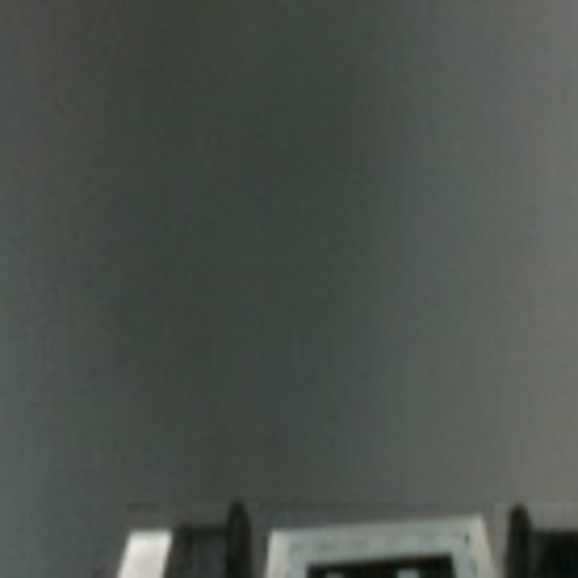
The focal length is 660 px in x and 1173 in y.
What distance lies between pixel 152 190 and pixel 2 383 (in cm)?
5.4

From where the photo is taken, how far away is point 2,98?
0.613 feet

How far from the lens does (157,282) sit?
7.60 inches

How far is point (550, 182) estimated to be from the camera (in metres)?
0.188

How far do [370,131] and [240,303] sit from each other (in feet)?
0.153

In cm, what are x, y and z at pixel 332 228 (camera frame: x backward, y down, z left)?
(-18.8, -1.0, -1.3)

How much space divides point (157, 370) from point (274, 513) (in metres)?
0.042

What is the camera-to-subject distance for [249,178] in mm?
188

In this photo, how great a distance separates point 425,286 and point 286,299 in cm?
4.0

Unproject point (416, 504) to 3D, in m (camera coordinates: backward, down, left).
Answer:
(-0.198, 0.036, -0.038)

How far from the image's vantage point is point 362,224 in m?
0.188

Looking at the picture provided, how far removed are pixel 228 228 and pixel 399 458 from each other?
6.3cm

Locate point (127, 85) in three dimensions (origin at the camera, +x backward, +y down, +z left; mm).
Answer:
(-186, -32, 45)

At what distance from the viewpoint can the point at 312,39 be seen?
184 mm

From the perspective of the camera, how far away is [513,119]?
0.186 m

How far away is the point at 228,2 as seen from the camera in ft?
0.599

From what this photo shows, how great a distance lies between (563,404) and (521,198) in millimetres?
37

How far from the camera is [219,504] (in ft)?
0.654
